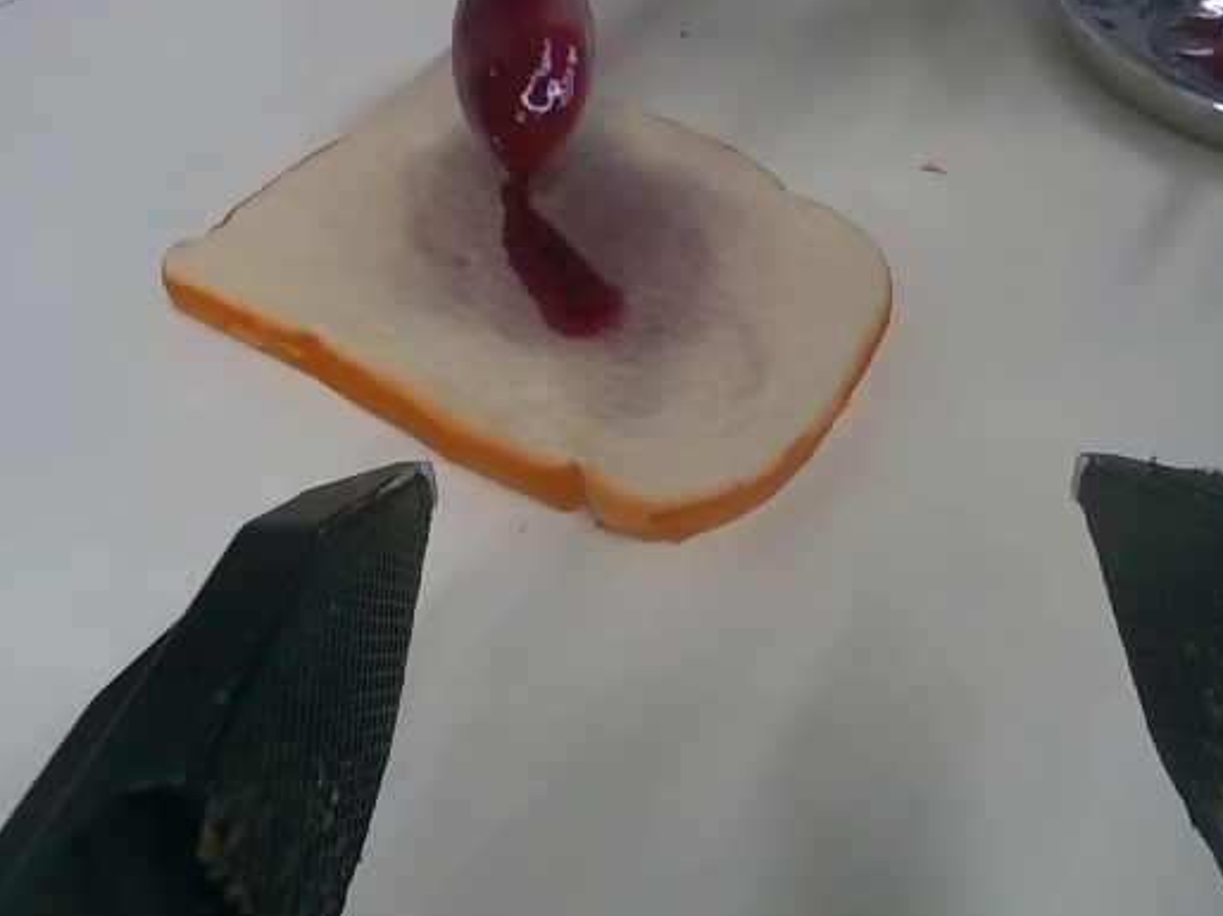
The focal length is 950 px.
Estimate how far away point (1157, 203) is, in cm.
25.5
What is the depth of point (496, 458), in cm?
17.7
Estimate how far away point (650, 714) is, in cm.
15.9
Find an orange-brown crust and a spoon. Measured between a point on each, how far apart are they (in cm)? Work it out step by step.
Orange-brown crust: pixel (562, 484), depth ≈ 17.6 cm
Spoon: pixel (524, 41), depth ≈ 17.8 cm
Offset in the image plane ≈ 8.4 cm
Depth offset = 17.8 − 17.6 = 0.2 cm
Distance = √(offset in the image plane² + depth offset²) = √(8.4² + 0.2²) = 8.4 cm
